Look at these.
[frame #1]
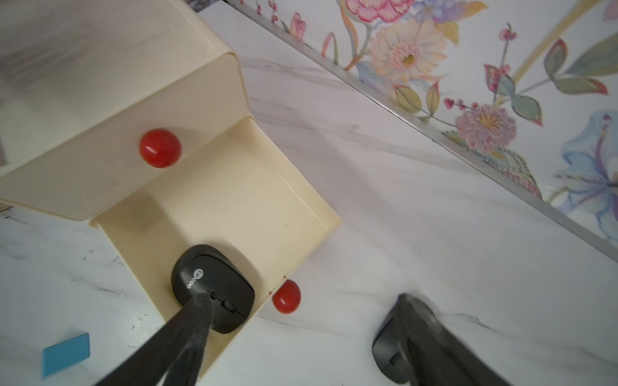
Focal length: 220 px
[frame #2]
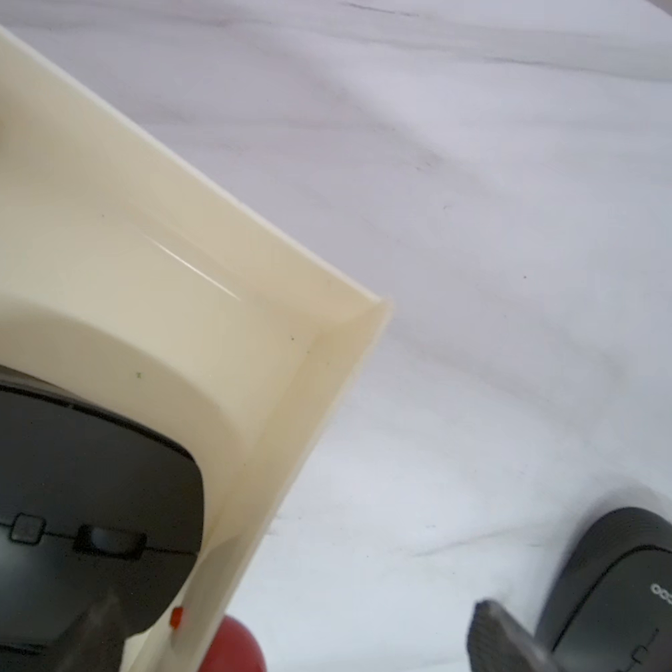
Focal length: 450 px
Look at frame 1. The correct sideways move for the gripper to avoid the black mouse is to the right.
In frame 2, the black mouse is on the right.
